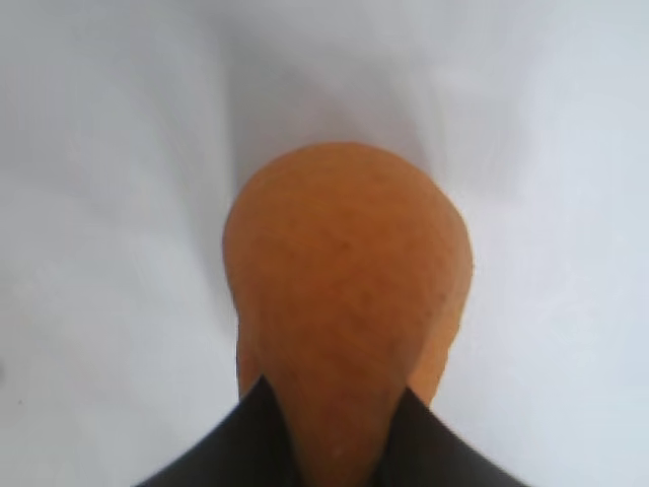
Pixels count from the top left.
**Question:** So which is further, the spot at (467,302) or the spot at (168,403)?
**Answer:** the spot at (168,403)

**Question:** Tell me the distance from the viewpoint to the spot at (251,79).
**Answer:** about 13.3 centimetres

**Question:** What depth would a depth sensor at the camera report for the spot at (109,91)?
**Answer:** about 13.7 centimetres

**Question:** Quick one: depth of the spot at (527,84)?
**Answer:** about 12.9 centimetres

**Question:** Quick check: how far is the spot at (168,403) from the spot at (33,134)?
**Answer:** about 10.5 centimetres

